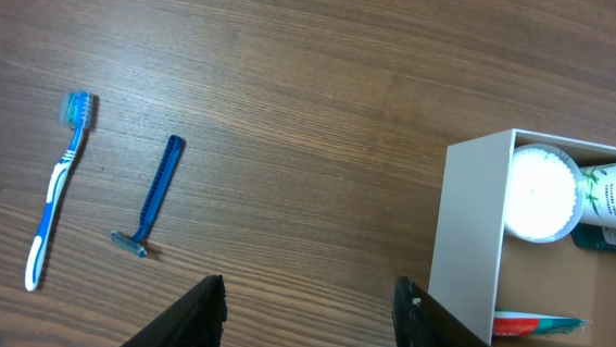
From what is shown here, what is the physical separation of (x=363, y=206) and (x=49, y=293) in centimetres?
30.4

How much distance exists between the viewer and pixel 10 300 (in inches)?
12.65

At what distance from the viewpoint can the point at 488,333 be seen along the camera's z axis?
0.815 ft

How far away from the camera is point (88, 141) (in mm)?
334

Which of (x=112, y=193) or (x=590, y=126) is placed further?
(x=590, y=126)

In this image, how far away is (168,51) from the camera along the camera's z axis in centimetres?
34.6

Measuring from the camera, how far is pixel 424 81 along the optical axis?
36.6 cm

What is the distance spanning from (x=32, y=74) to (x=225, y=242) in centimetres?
24.4

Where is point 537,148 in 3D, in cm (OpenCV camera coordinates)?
(18.5, -2.0, 28.0)

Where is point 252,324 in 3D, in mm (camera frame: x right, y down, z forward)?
(-53, 144, 338)

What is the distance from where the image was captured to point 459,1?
0.374 metres

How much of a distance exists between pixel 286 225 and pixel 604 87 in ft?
1.254

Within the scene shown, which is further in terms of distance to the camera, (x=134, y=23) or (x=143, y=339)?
(x=134, y=23)

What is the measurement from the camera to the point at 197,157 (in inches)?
13.46

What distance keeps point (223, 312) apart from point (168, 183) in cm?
26.4

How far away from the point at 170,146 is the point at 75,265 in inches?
5.53

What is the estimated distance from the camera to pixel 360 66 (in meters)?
0.361

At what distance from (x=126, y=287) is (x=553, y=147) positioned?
393mm

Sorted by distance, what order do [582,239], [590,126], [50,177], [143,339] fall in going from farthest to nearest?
[590,126]
[582,239]
[50,177]
[143,339]

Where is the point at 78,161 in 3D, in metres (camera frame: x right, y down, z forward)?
(-0.216, -0.011, 0.333)

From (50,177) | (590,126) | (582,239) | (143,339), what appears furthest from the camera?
(590,126)

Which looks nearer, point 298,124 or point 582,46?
point 298,124

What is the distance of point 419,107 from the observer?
364mm
